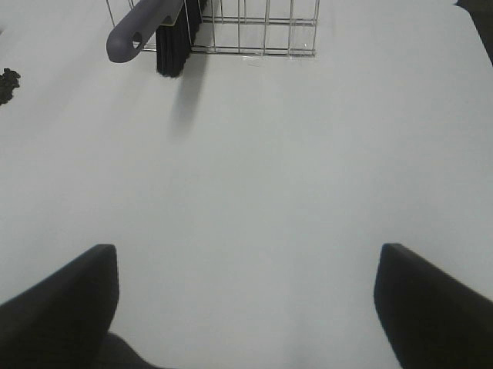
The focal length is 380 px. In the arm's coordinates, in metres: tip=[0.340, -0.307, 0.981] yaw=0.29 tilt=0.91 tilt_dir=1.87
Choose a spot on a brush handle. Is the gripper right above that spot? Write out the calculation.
Brush handle: pixel (135, 28)
Spot straight below the gripper: (245, 359)
Offset right in the image ≈ -0.108 m
Offset up in the image ≈ 0.292 m
Image right, in the arm's axes = (cos(yaw), sin(yaw)) = (cos(0.29), sin(0.29)) = (0.958, 0.286)
Image up, in the arm's axes = (-sin(yaw), cos(yaw)) = (-0.286, 0.958)
Move = offset right · image right + offset up · image up = -0.108 · (0.958, 0.286) + 0.292 · (-0.286, 0.958) = (-0.187, 0.249) m
Target = tip + move = (0.340, -0.307) + (-0.187, 0.249) = (0.153, -0.058) m
Length of the move = √((-0.187)² + 0.249²) = 0.311 m
Lined up (within 0.02 m)? 0.311 ≥ 0.02, so no
